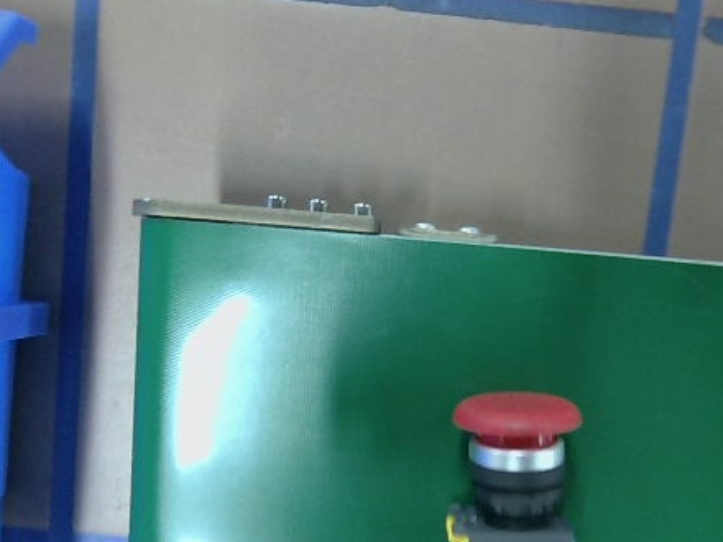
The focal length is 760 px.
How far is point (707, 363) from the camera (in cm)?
25.0
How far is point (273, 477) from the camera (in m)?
0.255
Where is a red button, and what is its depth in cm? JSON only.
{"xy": [521, 421], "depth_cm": 24.2}
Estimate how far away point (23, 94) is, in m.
0.310
